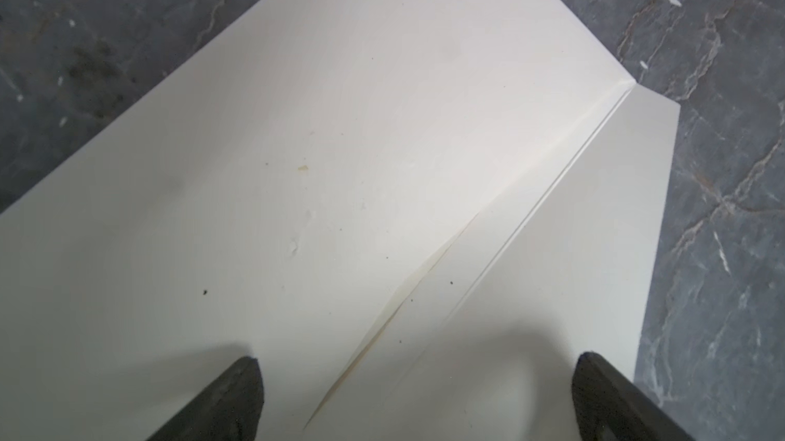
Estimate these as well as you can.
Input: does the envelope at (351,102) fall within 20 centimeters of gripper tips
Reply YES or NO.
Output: YES.
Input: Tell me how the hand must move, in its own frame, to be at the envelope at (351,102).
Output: Left: 2.0 centimeters / up: 5.8 centimeters / forward: 5.1 centimeters.
